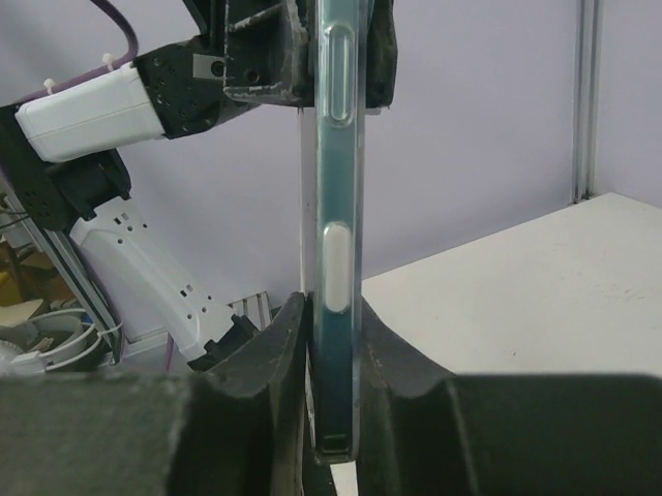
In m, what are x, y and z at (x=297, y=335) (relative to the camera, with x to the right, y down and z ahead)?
(-0.009, 0.021, 0.103)

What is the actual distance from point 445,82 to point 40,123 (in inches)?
24.33

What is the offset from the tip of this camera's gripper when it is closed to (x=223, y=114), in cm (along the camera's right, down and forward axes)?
(-7.3, -11.4, 12.8)

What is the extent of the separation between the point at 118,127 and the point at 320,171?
290 millimetres

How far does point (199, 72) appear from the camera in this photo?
0.834ft

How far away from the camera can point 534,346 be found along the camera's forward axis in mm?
530

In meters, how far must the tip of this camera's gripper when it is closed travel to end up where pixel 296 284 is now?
0.678

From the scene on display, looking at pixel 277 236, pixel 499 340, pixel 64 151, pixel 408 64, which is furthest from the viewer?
pixel 277 236

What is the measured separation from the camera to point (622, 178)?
31.13 inches

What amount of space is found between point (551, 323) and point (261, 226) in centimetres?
50.2

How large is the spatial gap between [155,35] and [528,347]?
27.20 inches

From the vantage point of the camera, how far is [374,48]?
0.101 m

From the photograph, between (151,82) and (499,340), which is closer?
(151,82)

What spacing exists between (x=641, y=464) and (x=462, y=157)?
820 mm

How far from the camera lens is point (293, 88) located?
10.4 centimetres

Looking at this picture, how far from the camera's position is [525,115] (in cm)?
78.1

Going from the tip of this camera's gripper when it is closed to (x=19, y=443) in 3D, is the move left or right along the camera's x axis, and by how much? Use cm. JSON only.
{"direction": "left", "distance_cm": 2.3}

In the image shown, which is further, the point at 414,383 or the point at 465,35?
the point at 465,35

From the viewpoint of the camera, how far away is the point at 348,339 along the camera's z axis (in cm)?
10.2

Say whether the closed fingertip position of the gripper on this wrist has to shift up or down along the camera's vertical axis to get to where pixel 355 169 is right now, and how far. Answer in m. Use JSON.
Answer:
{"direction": "up", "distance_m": 0.037}

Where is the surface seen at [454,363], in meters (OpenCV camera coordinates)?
(0.164, 0.147, 0.539)

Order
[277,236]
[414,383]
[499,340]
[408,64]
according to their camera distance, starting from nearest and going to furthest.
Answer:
1. [414,383]
2. [499,340]
3. [408,64]
4. [277,236]

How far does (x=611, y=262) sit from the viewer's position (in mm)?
637

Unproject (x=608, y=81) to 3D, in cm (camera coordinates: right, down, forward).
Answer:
(51.8, -32.3, 74.8)

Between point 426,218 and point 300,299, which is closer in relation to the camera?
point 300,299

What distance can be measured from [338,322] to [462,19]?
29.40 inches

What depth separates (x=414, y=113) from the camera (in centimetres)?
72.9
